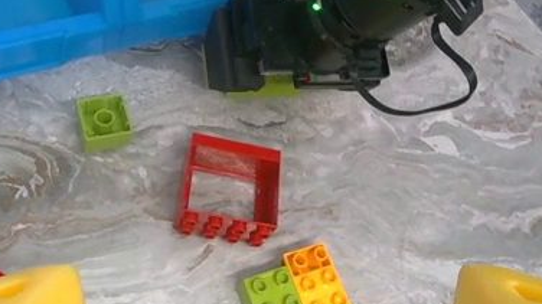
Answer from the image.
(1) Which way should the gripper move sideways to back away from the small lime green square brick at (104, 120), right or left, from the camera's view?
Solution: right
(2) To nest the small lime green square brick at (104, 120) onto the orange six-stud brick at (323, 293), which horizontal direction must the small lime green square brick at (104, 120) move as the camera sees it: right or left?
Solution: right
